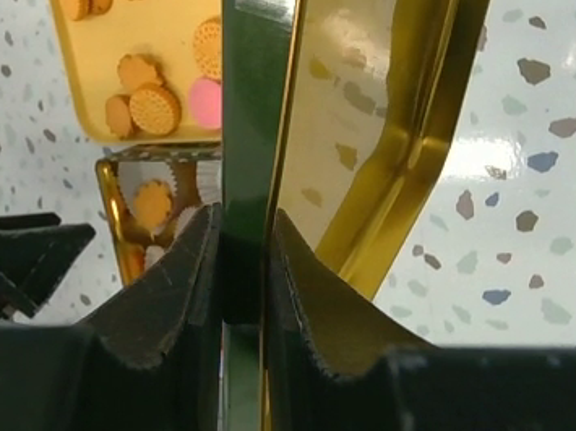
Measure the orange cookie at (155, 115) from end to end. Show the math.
True span ≈ 4.6 cm
Endpoints: (155, 85), (155, 135)
Span in pixels = 135 − 85 = 50 px
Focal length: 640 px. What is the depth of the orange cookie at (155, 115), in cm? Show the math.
Depth = focal length × true span / span in pixels = 640 × 4.6 / 50 = 58.9 cm
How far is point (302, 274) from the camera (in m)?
0.101
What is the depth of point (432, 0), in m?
0.220
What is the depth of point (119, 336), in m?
0.076
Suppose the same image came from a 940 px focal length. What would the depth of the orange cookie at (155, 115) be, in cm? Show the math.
Depth = focal length × true span / span in pixels = 940 × 4.6 / 50 = 86.5 cm
